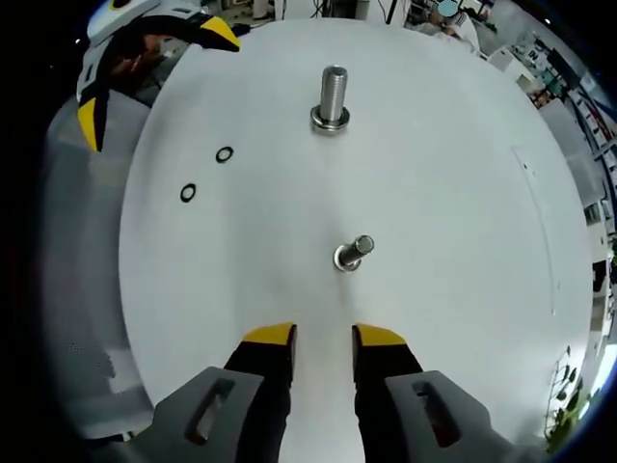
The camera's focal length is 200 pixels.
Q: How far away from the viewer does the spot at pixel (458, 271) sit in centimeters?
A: 14.8 cm
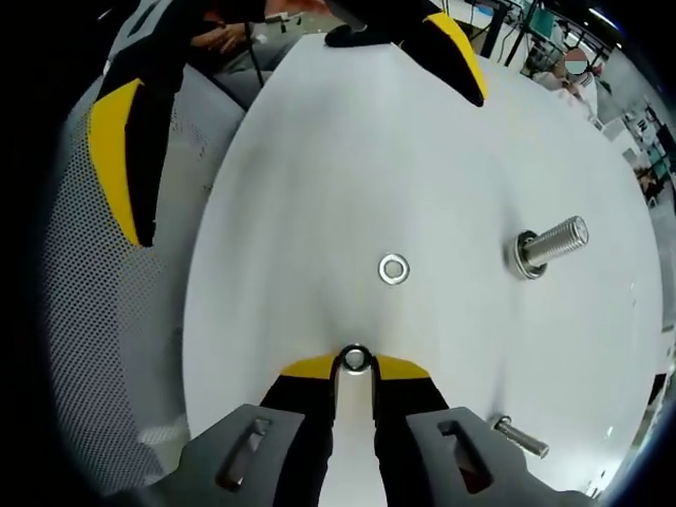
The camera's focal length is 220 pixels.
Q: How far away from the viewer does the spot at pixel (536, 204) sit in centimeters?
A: 14.6 cm
